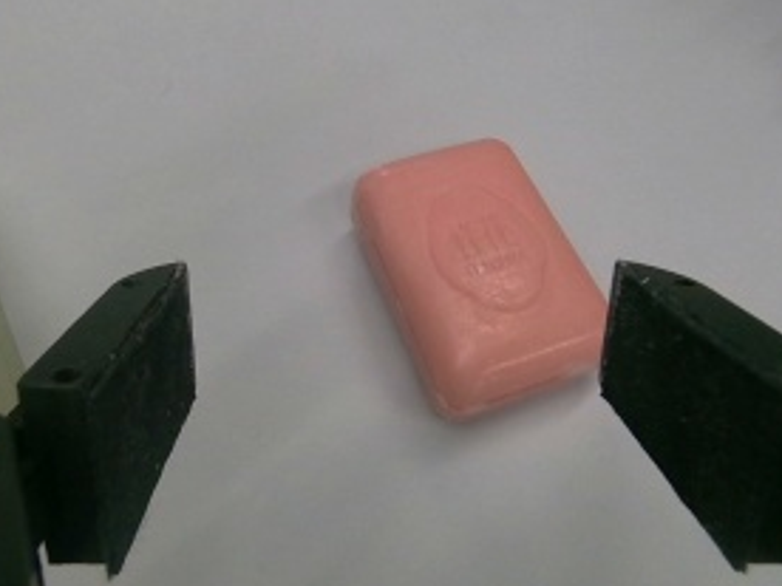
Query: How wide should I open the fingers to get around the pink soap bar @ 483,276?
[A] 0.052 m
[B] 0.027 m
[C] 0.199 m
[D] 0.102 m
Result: A
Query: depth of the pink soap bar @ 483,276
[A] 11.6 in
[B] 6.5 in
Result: B
